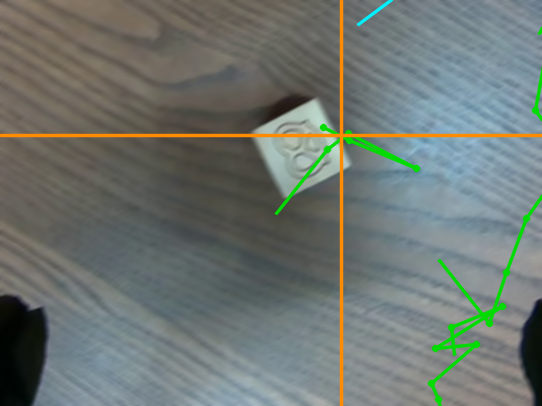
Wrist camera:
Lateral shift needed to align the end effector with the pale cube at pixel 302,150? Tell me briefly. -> Close to 1.5 centimetres to the right.
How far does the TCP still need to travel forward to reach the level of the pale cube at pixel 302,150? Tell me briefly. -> The pale cube at pixel 302,150: 10.0 centimetres.
